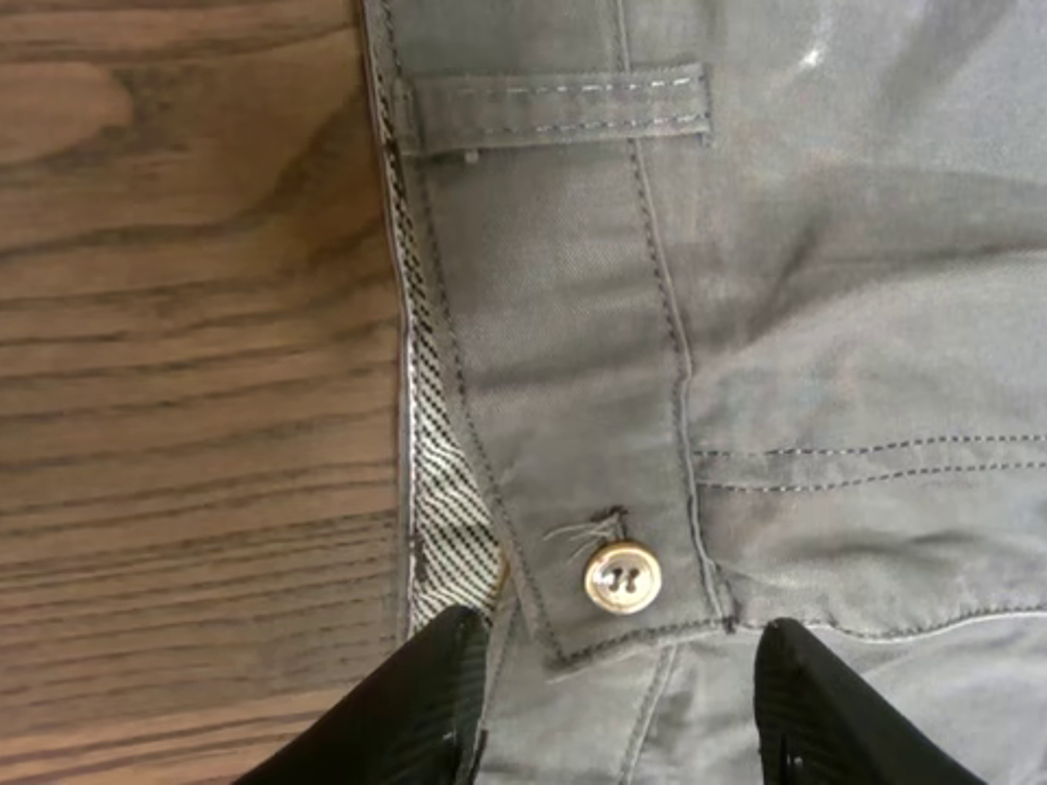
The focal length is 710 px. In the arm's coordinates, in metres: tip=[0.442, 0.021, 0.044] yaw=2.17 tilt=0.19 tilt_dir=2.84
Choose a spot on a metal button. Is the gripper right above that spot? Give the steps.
Metal button: at (620, 570)
Spot straight below the gripper: (584, 478)
Error right in the picture ≈ 0.008 m
Error up in the picture ≈ -0.021 m
Picture right, in the arm's axes = (cos(yaw), sin(yaw)) = (cos(2.17), sin(2.17)) = (-0.564, 0.826)
Picture up, in the arm's axes = (-sin(yaw), cos(yaw)) = (-0.826, -0.564)
Move = error right × picture right + error up × picture up = 0.008 × (-0.564, 0.826) + (-0.021) × (-0.826, -0.564) = (0.013, 0.018) m
New position = tip + move = (0.442, 0.021) + (0.013, 0.018) = (0.455, 0.039) m
Distance to move = √(0.013² + 0.018²) = 0.022 m
Lined up (within 0.02 m)? 0.022 ≥ 0.02, so no
